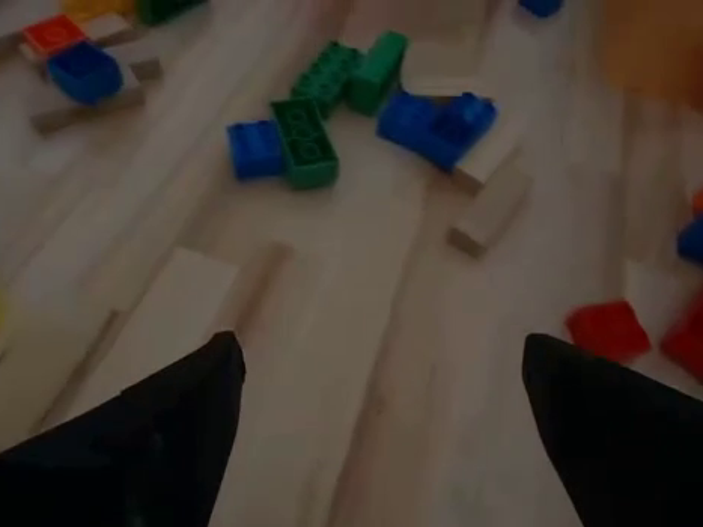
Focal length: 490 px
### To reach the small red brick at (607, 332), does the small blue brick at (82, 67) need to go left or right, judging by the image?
right

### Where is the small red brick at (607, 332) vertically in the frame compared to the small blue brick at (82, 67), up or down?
down

